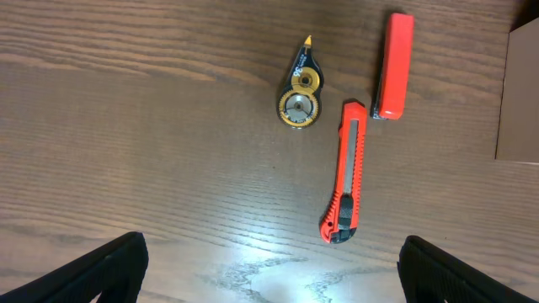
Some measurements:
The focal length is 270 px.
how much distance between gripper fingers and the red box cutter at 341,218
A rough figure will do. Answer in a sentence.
From the end effector fingertips to the red box cutter at 341,218 it is 0.20 metres.

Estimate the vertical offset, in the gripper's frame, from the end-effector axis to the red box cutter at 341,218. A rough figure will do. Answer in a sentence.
The up/down offset of the red box cutter at 341,218 from the tool axis, in the gripper's frame, is 0.11 metres down.

